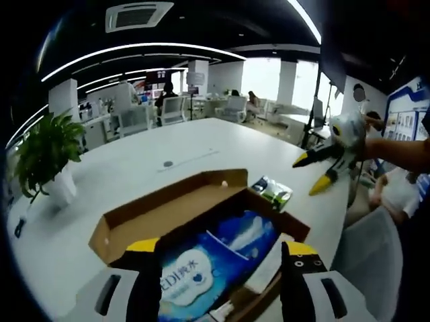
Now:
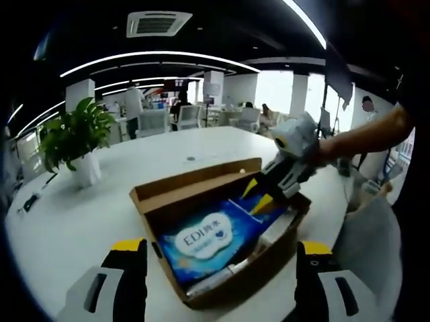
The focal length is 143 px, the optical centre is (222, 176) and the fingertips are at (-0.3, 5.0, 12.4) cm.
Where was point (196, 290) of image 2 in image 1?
out of view
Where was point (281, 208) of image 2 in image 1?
[271, 240]
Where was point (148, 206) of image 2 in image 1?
[117, 242]
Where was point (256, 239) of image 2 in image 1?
[241, 282]
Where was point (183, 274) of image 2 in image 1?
[164, 321]
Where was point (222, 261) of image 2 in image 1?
[202, 308]
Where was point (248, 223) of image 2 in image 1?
[231, 262]
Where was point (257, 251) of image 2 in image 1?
[243, 298]
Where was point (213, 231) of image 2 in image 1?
[190, 274]
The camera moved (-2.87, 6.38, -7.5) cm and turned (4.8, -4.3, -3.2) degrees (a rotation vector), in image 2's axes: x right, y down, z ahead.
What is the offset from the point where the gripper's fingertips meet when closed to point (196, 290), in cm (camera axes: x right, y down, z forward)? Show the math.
In image 1: out of view, so can't triangulate
Depth: about 15.3 cm
Right of the camera: about -3.7 cm
Down from the camera: about 16.2 cm
From the fingertips = (right, down, depth) - fingertips = (-3.7, 16.2, 15.3) - (-0.3, 5.0, 12.4) = (-3.4, 11.2, 2.9) cm
Would the fingertips close on that exact spot? no
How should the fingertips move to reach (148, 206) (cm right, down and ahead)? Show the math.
In image 1: (117, 242)
Lens distortion: too large to triangulate
Depth: about 24.2 cm
Right of the camera: about -14.0 cm
Down from the camera: about 5.6 cm
From the fingertips = (right, down, depth) - fingertips = (-14.0, 5.6, 24.2) - (-0.3, 5.0, 12.4) = (-13.7, 0.6, 11.8) cm
Would the fingertips close on that exact spot? no
